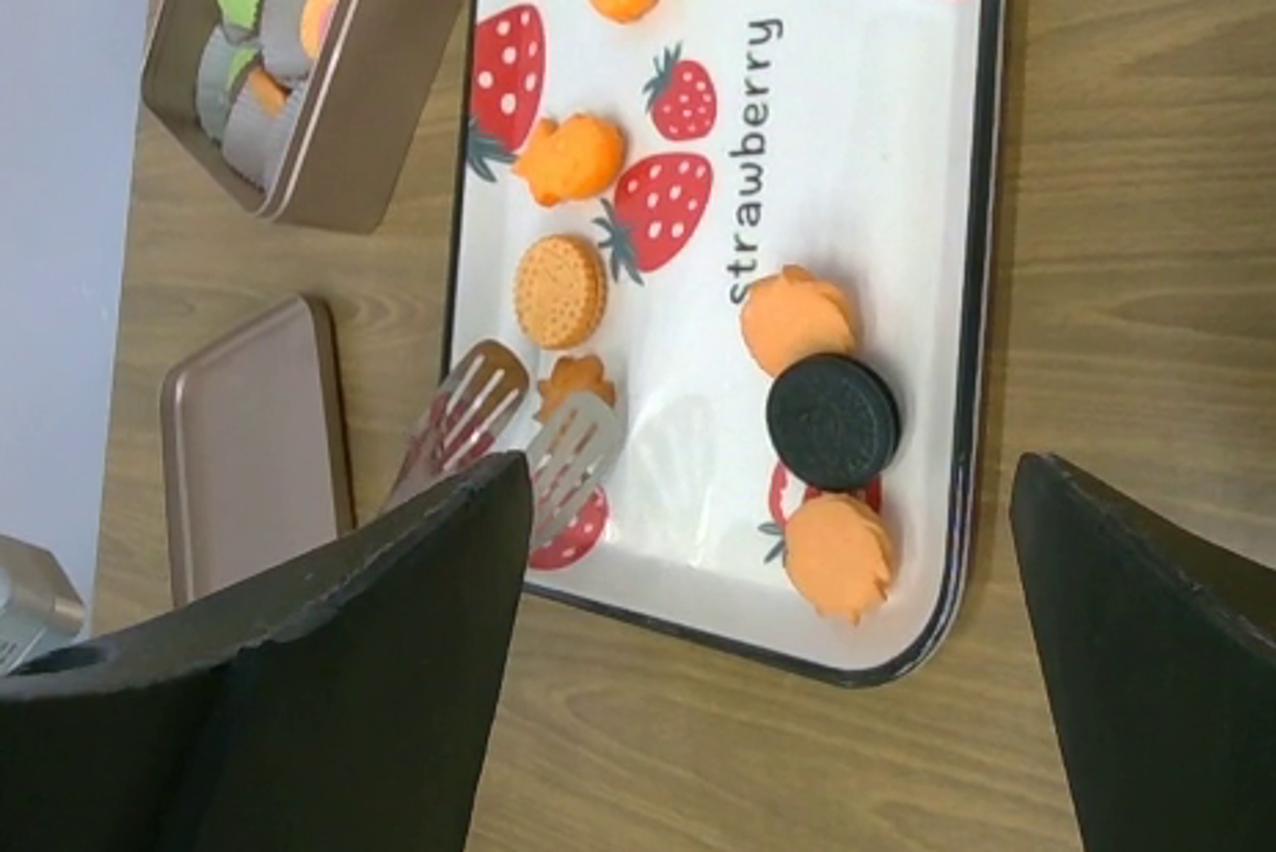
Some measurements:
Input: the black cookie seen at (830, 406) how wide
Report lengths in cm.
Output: 4.5
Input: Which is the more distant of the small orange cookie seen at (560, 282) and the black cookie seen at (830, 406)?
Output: small orange cookie
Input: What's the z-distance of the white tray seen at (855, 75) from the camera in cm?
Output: 37.8
